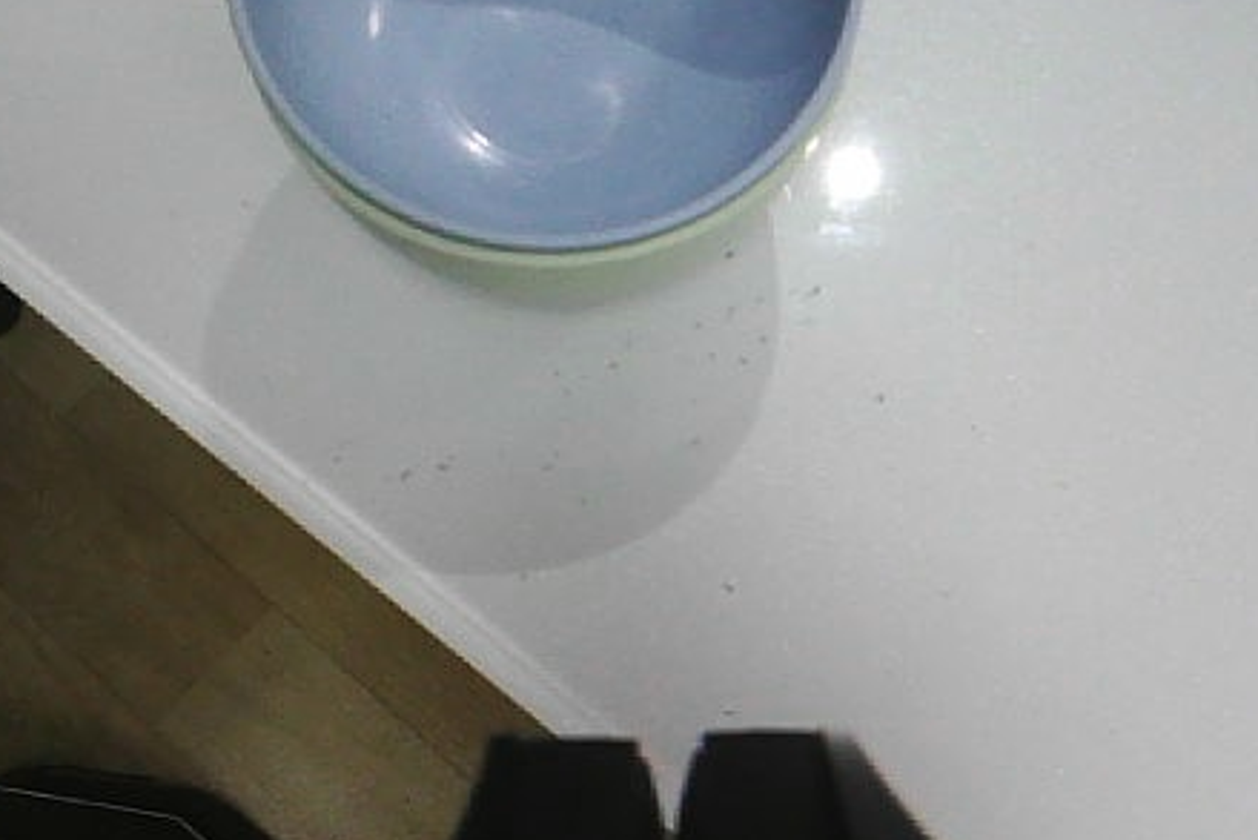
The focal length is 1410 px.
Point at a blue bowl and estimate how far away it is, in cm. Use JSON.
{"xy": [545, 24], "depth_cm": 36.6}
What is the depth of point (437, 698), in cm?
112.3
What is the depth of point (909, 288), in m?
0.355
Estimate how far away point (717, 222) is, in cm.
29.5
